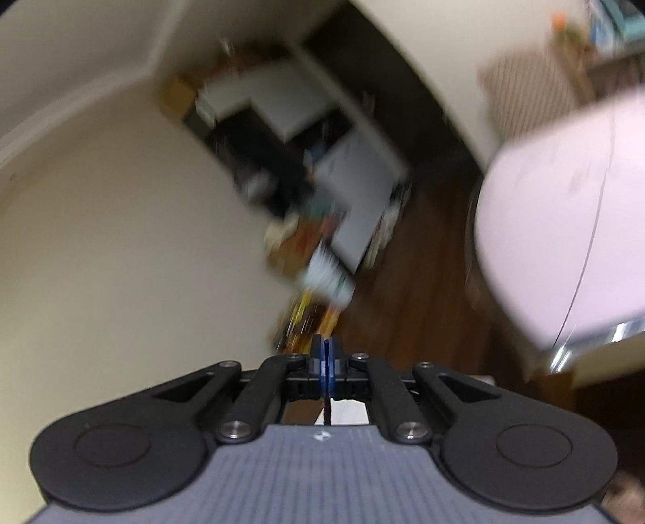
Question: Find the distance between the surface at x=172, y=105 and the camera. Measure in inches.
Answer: About 72.8 in from the camera.

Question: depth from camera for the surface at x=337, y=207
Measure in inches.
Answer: Its depth is about 92.8 in.

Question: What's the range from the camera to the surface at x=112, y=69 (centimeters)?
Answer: Estimated at 119.0 cm.

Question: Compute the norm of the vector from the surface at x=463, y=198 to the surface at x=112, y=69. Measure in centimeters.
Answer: Straight line: 271.0 cm.

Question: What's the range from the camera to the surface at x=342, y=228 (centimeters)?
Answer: Roughly 234.3 cm.

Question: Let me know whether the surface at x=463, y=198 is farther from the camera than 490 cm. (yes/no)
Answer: No

